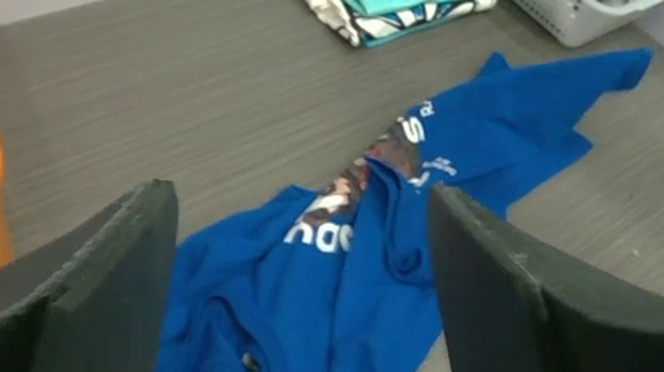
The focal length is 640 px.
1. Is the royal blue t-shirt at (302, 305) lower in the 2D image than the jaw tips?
Yes.
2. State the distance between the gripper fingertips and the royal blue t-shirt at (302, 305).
It measures 417 mm.
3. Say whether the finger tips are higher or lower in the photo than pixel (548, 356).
In the photo, the finger tips appear higher than pixel (548, 356).
